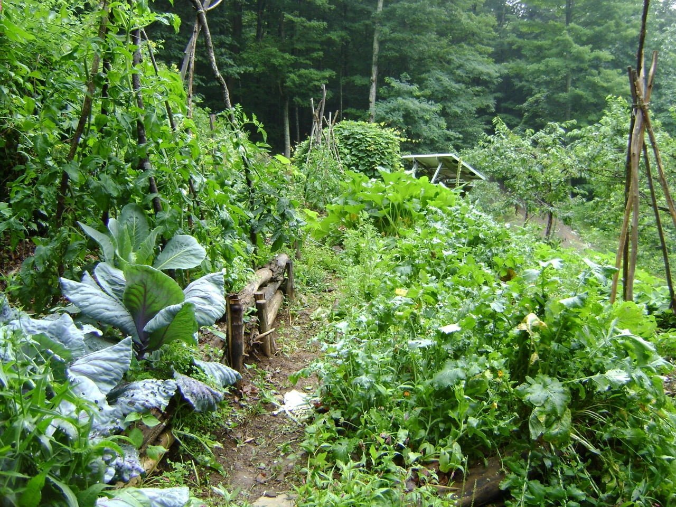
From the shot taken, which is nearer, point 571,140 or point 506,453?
point 506,453

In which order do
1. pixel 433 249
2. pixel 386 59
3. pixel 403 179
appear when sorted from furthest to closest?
1. pixel 386 59
2. pixel 403 179
3. pixel 433 249

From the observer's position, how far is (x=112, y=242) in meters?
2.61

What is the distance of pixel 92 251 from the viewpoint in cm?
364

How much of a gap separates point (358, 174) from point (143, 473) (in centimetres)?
590

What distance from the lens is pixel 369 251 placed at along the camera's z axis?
477 cm

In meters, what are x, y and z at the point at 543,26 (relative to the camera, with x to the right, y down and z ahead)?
(10.68, -11.81, 26.48)

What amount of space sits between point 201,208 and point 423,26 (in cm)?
2431

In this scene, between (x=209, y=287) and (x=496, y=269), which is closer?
(x=209, y=287)

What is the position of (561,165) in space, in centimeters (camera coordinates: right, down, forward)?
(464, -184, 1058)

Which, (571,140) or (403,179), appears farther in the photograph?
(571,140)

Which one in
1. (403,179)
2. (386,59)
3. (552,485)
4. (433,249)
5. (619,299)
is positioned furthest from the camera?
(386,59)

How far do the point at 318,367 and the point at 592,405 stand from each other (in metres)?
1.29

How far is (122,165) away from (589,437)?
2661mm

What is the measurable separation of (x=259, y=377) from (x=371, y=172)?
770cm

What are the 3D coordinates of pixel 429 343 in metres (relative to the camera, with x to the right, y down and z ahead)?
(0.42, 0.42, 2.35)

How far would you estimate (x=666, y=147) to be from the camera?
9586 mm

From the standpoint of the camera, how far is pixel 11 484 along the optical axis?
4.37 feet

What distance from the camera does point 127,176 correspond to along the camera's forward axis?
2.75 meters

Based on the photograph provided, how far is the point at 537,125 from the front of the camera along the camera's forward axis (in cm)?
2669

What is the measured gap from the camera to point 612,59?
80.5 ft

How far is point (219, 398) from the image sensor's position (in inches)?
97.6

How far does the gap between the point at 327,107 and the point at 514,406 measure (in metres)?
24.8
